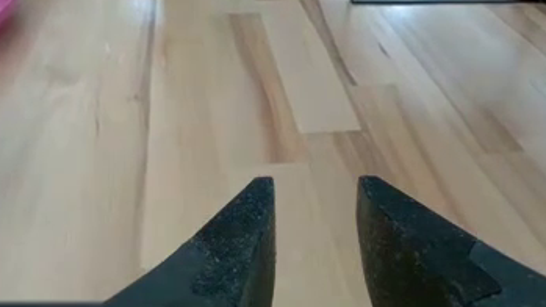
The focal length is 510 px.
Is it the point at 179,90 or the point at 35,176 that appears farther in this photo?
the point at 179,90

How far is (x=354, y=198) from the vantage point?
278 mm

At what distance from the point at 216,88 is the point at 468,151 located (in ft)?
0.559

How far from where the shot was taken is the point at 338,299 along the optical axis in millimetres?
231

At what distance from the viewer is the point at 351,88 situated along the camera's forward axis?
35.8 centimetres

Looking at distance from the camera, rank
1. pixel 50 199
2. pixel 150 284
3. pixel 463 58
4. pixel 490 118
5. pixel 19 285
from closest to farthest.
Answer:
pixel 150 284 → pixel 19 285 → pixel 50 199 → pixel 490 118 → pixel 463 58

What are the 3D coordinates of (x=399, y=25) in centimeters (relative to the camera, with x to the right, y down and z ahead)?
(11.1, -11.2, 43.6)

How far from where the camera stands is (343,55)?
395 millimetres

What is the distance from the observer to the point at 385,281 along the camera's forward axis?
3.51 inches

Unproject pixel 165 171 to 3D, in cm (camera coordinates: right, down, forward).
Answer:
(-6.1, 1.0, 28.9)

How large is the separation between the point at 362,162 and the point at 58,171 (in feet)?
0.568

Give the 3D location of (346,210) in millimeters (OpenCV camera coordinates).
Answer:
(39, 30, 271)

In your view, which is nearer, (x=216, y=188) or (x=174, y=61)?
(x=216, y=188)

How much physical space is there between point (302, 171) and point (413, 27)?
8.42 inches

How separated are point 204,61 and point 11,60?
142 millimetres

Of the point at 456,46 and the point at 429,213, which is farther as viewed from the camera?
the point at 456,46

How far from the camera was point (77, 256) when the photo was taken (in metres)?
0.243

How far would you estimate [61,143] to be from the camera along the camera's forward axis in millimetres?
303

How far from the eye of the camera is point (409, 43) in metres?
0.414

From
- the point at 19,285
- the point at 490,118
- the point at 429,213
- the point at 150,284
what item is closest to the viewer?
the point at 150,284

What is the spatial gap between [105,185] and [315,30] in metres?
0.230

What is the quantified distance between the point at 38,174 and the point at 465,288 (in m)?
0.268

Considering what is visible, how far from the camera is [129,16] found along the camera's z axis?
43.1 centimetres
